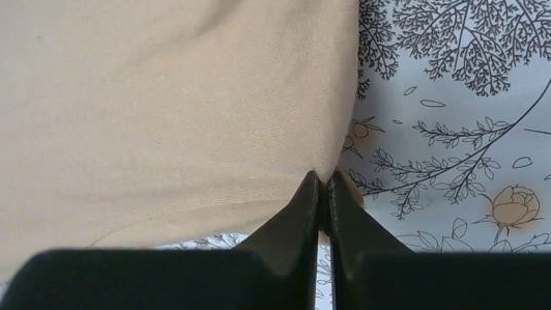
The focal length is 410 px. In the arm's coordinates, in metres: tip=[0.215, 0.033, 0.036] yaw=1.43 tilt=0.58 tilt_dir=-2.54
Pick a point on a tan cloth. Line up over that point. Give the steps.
Tan cloth: at (177, 28)
Spot straight below the gripper: (343, 155)
Error right in the picture ≈ -0.084 m
Error up in the picture ≈ 0.042 m
Picture right, in the arm's axes = (cos(yaw), sin(yaw)) = (cos(1.43), sin(1.43)) = (0.140, 0.990)
Picture up, in the arm's axes = (-sin(yaw), cos(yaw)) = (-0.990, 0.140)
Move = error right · picture right + error up · picture up = -0.084 · (0.140, 0.990) + 0.042 · (-0.990, 0.140) = (-0.053, -0.077) m
Goal = tip + move = (0.215, 0.033) + (-0.053, -0.077) = (0.162, -0.044) m
Length of the move = √((-0.053)² + (-0.077)²) = 0.093 m
Already lined up (within 0.02 m)? 0.093 ≥ 0.02, so no
